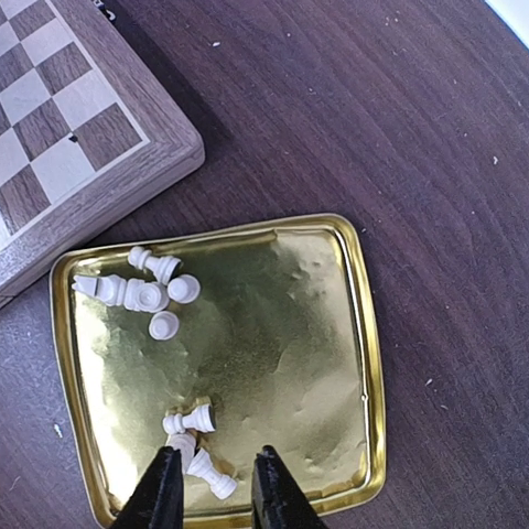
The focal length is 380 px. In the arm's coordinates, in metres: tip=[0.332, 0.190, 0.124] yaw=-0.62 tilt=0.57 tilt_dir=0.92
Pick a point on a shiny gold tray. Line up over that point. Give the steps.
Shiny gold tray: pixel (276, 342)
Spot straight below the gripper: (213, 390)
Error right in the image ≈ 0.036 m
Error up in the image ≈ 0.027 m
Image right, in the arm's axes = (cos(yaw), sin(yaw)) = (cos(-0.62), sin(-0.62)) = (0.814, -0.581)
Image up, in the arm's axes = (-sin(yaw), cos(yaw)) = (0.581, 0.814)
Move = error right × image right + error up × image up = 0.036 × (0.814, -0.581) + 0.027 × (0.581, 0.814) = (0.045, 0.001) m
Goal = tip + move = (0.332, 0.190) + (0.045, 0.001) = (0.377, 0.191) m
Distance to move = √(0.045² + 0.001²) = 0.045 m
Lined up before moving (within 0.02 m)? 0.045 ≥ 0.02, so no
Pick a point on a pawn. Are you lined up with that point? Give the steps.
Pawn: pixel (200, 419)
Spot straight below the gripper: (213, 390)
Error right in the image ≈ -0.007 m
Error up in the image ≈ -0.014 m
Image right, in the arm's axes = (cos(yaw), sin(yaw)) = (cos(-0.62), sin(-0.62)) = (0.814, -0.581)
Image up, in the arm's axes = (-sin(yaw), cos(yaw)) = (0.581, 0.814)
Move = error right × image right + error up × image up = -0.007 × (0.814, -0.581) + (-0.014) × (0.581, 0.814) = (-0.014, -0.007) m
Goal = tip + move = (0.332, 0.190) + (-0.014, -0.007) = (0.318, 0.183) m
Distance to move = √((-0.014)² + (-0.007)²) = 0.016 m
Lined up (within 0.02 m)? 0.016 < 0.02, so yes
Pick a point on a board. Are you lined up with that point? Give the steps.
Board: pixel (13, 129)
Spot straight below the gripper: (213, 390)
Error right in the image ≈ -0.117 m
Error up in the image ≈ 0.150 m
Image right, in the arm's axes = (cos(yaw), sin(yaw)) = (cos(-0.62), sin(-0.62)) = (0.814, -0.581)
Image up, in the arm's axes = (-sin(yaw), cos(yaw)) = (0.581, 0.814)
Move = error right × image right + error up × image up = -0.117 × (0.814, -0.581) + 0.150 × (0.581, 0.814) = (-0.008, 0.190) m
Goal = tip + move = (0.332, 0.190) + (-0.008, 0.190) = (0.324, 0.380) m
Distance to move = √((-0.008)² + 0.190²) = 0.190 m
Lined up (within 0.02 m)? 0.190 ≥ 0.02, so no
